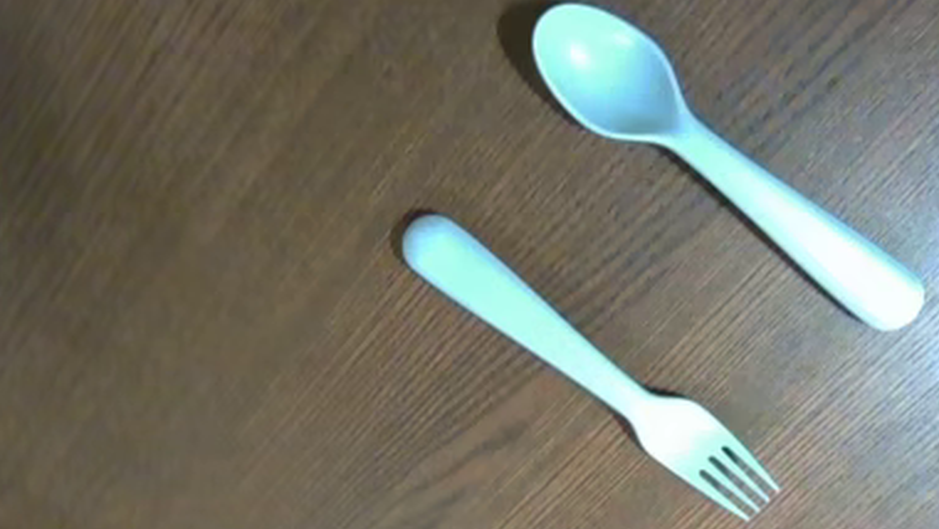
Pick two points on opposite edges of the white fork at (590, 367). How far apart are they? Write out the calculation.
Real size ≈ 16.9 cm
Edges: (405, 230), (768, 499)
Size in the image = sqrt((768 - 405)^2 + (499 - 230)^2) = 452 px
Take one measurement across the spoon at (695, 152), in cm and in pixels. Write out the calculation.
Real size ≈ 16.0 cm
Edges: (542, 15), (894, 330)
Size in the image = sqrt((894 - 542)^2 + (330 - 15)^2) = 472 px
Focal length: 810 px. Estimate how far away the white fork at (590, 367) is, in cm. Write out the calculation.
Depth = focal length * real size / size in the image = 810 * 16.9 / 452 = 30.3 cm
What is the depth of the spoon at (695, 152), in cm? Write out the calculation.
Depth = focal length * real size / size in the image = 810 * 16.0 / 472 = 27.5 cm
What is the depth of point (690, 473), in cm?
29.7
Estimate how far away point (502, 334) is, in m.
0.295
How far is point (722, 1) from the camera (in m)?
0.259
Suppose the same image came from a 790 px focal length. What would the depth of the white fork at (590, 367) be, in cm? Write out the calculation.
Depth = focal length * real size / size in the image = 790 * 16.9 / 452 = 29.5 cm
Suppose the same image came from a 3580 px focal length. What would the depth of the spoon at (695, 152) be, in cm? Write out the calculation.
Depth = focal length * real size / size in the image = 3580 * 16.0 / 472 = 121.4 cm
